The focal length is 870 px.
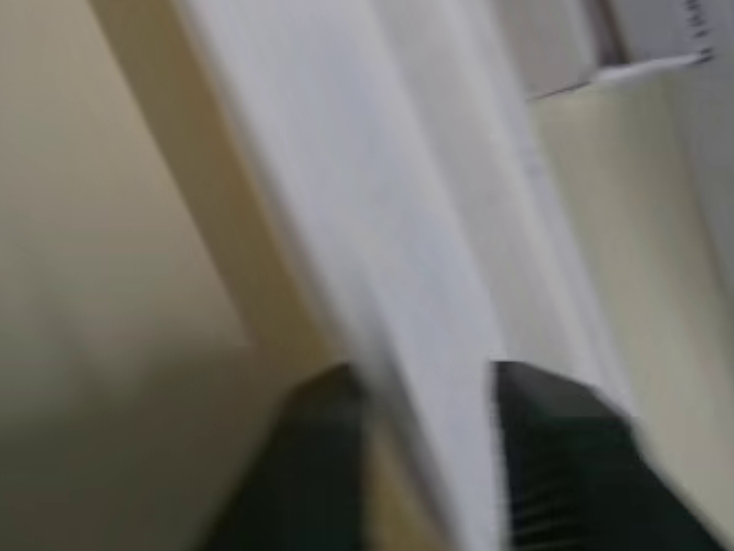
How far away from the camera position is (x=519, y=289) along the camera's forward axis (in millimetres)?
169

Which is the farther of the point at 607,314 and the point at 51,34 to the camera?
the point at 607,314

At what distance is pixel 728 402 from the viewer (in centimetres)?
28.1

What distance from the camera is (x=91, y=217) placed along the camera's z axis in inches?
3.68

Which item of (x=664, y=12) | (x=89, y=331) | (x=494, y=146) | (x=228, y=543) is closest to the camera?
(x=228, y=543)

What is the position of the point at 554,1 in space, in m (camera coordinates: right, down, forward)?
(0.042, -0.062, 0.198)

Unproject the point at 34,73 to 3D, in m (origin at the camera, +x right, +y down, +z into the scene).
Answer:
(-0.036, -0.022, 0.092)

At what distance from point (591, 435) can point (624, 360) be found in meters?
0.131

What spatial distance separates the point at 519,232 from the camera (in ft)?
0.585

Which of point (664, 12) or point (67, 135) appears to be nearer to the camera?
point (67, 135)

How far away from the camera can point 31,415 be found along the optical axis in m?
0.082

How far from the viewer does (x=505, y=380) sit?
94 millimetres

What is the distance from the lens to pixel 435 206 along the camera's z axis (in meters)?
0.153

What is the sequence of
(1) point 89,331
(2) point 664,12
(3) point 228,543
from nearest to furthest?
(3) point 228,543
(1) point 89,331
(2) point 664,12

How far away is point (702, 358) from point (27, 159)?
0.228 metres

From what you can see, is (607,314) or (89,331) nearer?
(89,331)

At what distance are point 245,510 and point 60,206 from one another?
0.040m

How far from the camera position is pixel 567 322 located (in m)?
0.180

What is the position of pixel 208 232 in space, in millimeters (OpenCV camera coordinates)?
(-19, -5, 105)

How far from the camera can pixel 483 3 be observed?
0.194 metres

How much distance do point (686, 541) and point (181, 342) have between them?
5.7cm

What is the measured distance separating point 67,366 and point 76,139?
0.025 m

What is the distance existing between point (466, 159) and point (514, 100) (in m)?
0.036
